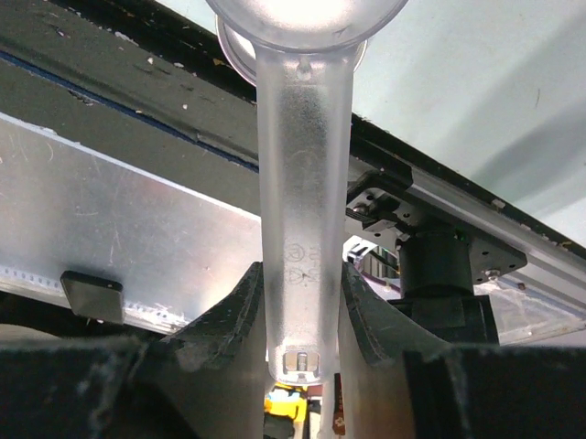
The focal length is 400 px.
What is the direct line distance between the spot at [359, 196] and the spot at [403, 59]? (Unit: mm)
125 millimetres

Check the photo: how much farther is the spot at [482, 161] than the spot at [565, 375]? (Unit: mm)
264 millimetres

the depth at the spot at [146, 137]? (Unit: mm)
311 millimetres

